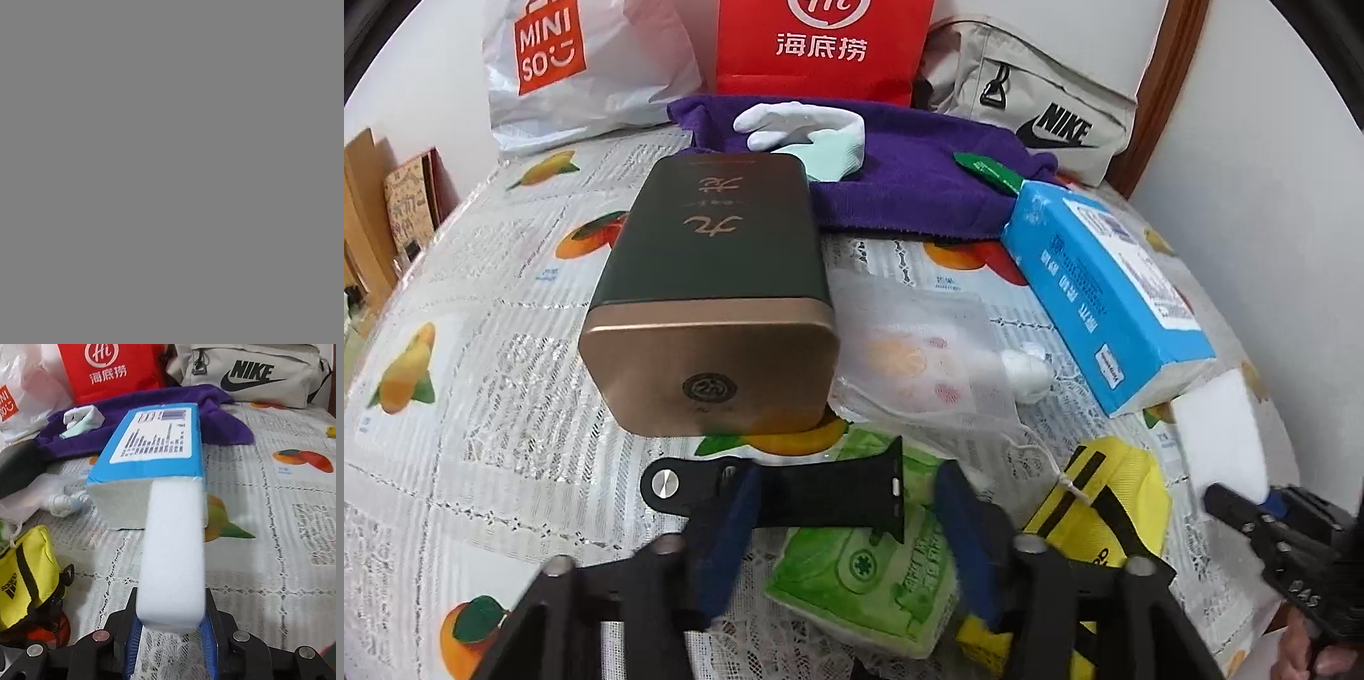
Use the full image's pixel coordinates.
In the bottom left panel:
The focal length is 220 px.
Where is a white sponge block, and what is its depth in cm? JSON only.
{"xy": [173, 552], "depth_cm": 10.3}
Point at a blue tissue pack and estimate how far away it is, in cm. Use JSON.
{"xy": [155, 441], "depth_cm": 17.0}
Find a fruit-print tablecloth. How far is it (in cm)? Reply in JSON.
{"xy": [327, 516], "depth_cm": 17.0}
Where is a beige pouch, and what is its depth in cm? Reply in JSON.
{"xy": [249, 369], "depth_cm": 32.5}
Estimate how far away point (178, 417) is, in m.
0.199
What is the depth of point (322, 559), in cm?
14.4
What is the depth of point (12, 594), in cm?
14.2
